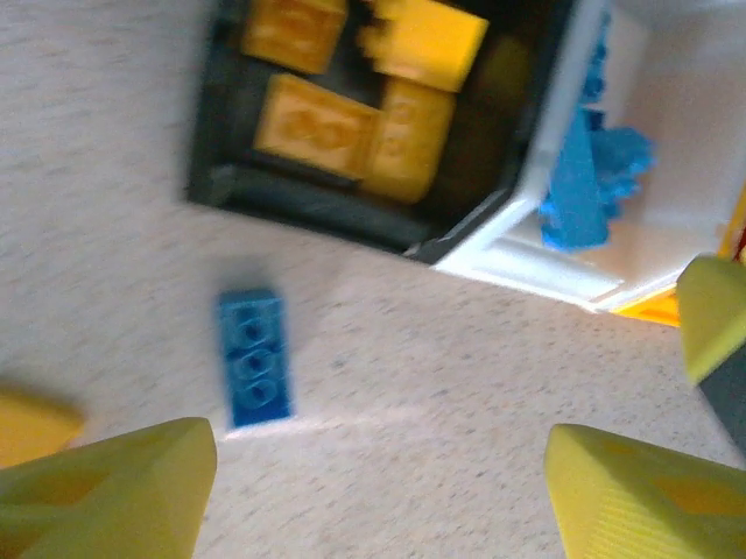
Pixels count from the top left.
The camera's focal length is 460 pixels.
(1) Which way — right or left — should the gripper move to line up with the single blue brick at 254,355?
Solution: Left.
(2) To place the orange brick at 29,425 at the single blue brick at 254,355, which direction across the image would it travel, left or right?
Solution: Right.
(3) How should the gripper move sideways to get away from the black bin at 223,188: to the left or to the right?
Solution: Right.
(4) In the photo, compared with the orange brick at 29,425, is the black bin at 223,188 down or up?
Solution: Up.
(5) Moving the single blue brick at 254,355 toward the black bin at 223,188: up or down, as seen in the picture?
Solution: Up.
